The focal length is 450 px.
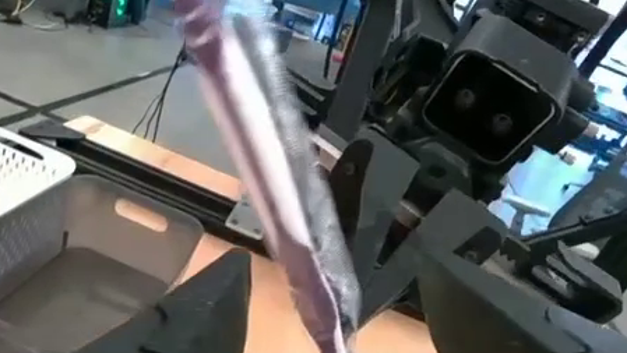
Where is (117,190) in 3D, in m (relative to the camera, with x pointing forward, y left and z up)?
(0.439, 0.195, -0.014)

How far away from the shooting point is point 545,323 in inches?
2.73

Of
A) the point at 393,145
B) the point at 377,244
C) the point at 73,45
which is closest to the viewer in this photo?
the point at 377,244

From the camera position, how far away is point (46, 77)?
2.833 metres

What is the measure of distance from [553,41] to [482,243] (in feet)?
0.373

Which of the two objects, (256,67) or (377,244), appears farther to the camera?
(377,244)

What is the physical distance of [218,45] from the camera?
4.20 inches

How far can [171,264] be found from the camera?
17.40 inches

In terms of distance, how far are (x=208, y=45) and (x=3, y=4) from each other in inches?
175.81

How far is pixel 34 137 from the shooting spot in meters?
0.563

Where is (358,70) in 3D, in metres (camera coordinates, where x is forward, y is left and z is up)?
(0.517, -0.050, 0.120)

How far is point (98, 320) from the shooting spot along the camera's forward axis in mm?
382

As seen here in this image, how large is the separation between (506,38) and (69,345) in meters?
0.372

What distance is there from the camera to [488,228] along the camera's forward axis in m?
0.180

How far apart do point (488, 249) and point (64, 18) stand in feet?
15.327

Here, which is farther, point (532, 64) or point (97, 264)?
point (97, 264)

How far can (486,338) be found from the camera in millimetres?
78

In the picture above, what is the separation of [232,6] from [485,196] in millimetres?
147

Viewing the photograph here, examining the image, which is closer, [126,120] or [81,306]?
[81,306]

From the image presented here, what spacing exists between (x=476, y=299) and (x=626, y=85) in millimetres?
5032

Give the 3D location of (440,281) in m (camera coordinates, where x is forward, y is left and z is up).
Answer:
(0.094, -0.026, -0.022)

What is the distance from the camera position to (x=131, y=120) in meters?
2.759

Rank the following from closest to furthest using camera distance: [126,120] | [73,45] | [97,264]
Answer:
[97,264]
[126,120]
[73,45]
